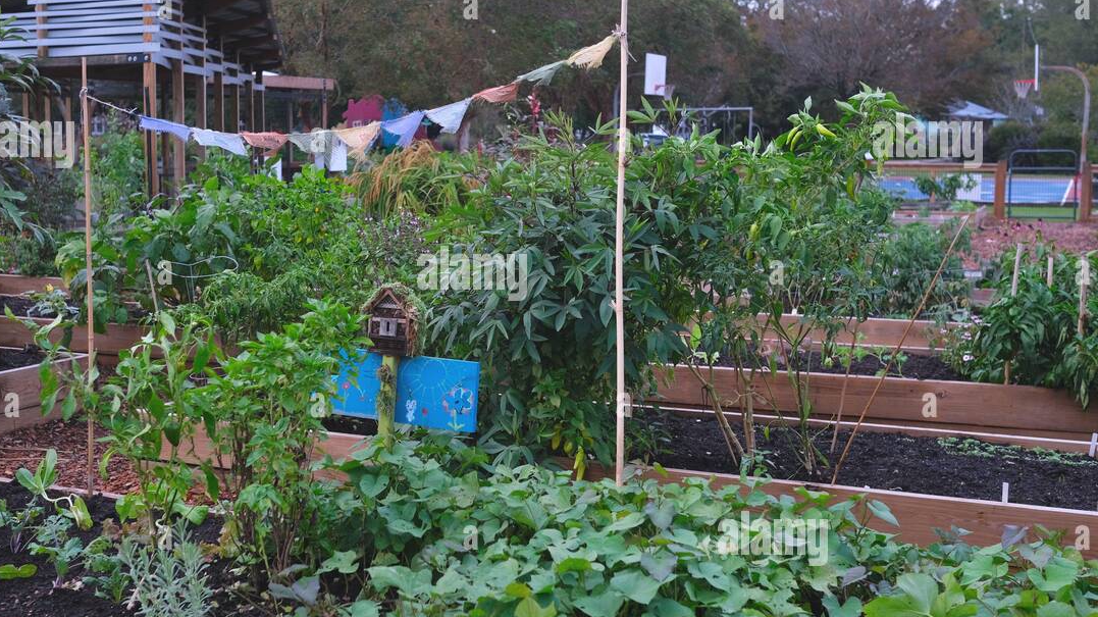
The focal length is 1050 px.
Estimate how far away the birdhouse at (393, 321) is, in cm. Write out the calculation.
Edge pixels: (390, 285), (390, 356)
Real size ≈ 26.8 cm
Size in the image = 356 - 285 = 71 px
Distance from the camera = focal length · real size / size in the image = 1050 · 26.8 / 71 = 396.3 cm
